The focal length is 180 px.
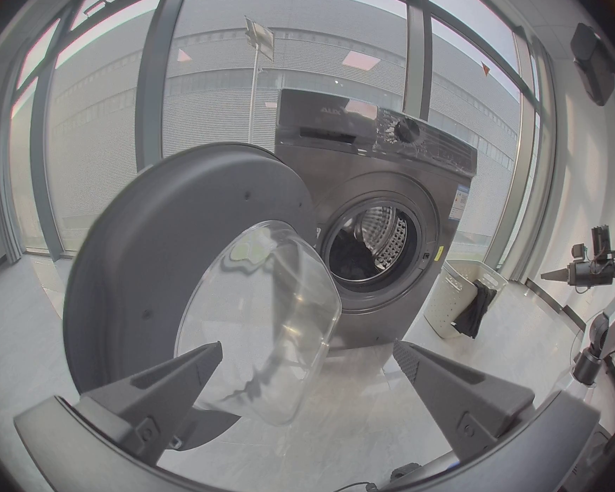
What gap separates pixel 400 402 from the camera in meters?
0.496

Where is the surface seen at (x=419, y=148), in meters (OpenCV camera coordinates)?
(0.276, -0.241, 0.377)

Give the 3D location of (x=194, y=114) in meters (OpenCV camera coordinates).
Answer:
(-0.626, -0.745, 0.781)

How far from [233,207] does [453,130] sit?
144.7cm

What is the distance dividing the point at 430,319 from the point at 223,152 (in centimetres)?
116.1

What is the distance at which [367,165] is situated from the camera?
39.3 cm

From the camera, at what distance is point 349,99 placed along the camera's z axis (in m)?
0.327

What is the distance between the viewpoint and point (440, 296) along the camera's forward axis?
80.5 cm

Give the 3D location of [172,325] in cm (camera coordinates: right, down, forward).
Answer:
(-10.7, 6.2, 11.5)

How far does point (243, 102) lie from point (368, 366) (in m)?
1.422

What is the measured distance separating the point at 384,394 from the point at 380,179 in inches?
28.96

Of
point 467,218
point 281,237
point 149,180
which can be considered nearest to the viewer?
point 149,180

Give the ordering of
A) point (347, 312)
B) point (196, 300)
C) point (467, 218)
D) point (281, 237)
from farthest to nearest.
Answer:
point (467, 218) → point (347, 312) → point (281, 237) → point (196, 300)

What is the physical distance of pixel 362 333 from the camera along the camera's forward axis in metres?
0.666

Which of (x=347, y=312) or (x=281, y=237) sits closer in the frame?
(x=281, y=237)

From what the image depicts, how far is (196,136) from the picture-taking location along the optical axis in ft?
2.745

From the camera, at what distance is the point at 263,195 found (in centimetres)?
19.0

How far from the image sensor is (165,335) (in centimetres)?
11.0

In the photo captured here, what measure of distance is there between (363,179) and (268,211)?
0.974ft

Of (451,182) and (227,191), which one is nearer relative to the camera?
(227,191)

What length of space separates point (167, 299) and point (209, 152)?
0.118 metres

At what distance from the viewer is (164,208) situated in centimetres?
9.6
